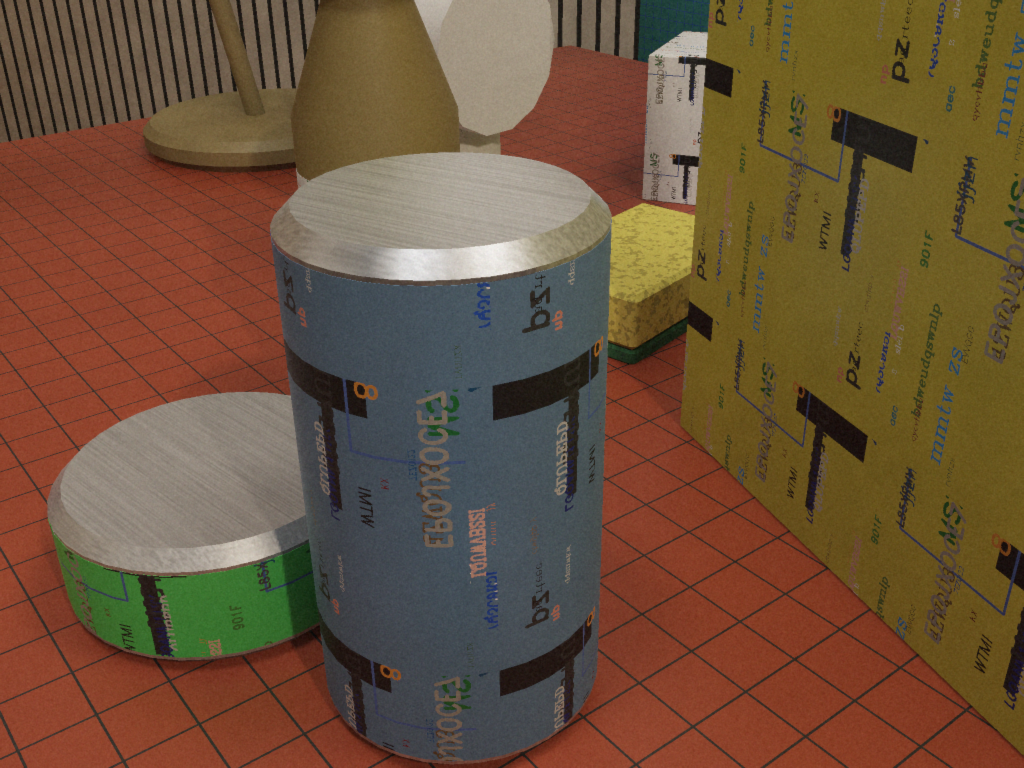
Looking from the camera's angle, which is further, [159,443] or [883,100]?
[159,443]

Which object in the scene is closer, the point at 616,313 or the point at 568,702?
the point at 568,702

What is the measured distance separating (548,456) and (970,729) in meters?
0.125

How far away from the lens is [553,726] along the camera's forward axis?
9.49 inches

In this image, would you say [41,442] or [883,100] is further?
[41,442]

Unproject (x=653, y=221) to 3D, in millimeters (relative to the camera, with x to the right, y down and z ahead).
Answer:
(61, -70, 467)

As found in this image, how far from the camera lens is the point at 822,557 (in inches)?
11.85

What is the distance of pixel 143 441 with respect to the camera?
29.7cm

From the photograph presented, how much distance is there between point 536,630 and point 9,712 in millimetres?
131

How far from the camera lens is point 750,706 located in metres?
0.255

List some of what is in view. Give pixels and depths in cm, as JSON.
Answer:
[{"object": "can", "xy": [189, 530], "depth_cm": 26.0}]

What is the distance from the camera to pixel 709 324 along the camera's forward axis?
33.7cm

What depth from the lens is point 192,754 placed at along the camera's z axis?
0.244 meters

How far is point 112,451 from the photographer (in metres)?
0.293

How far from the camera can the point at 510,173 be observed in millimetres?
220

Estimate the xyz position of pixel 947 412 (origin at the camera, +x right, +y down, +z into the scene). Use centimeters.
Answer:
(9.8, 0.6, 24.3)

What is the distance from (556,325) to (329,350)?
0.041 metres

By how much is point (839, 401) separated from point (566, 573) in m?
0.099
